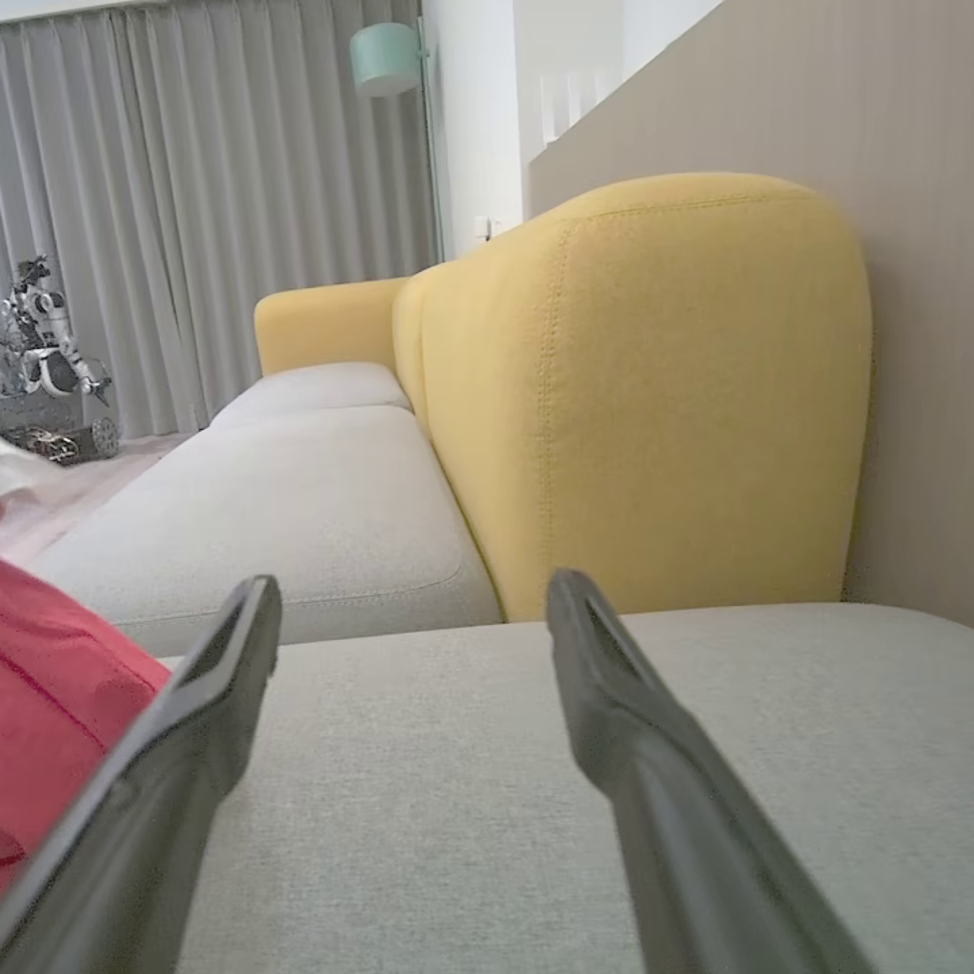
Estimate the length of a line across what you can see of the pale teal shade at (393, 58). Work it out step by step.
Real size: about 31.7 cm
Edges: (349, 64), (423, 54)
Apparent size = sqrt((423 - 349)^2 + (64 - 54)^2) = 75 px
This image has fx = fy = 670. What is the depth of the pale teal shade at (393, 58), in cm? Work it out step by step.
Distance = focal length * real size / apparent size = 670 * 31.7 / 75 = 283.2 cm
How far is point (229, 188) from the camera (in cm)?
340.8
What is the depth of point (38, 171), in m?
3.339
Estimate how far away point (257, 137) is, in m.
3.342
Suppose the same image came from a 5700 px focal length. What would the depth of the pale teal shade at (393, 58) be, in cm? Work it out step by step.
Distance = focal length * real size / apparent size = 5700 * 31.7 / 75 = 2409.2 cm
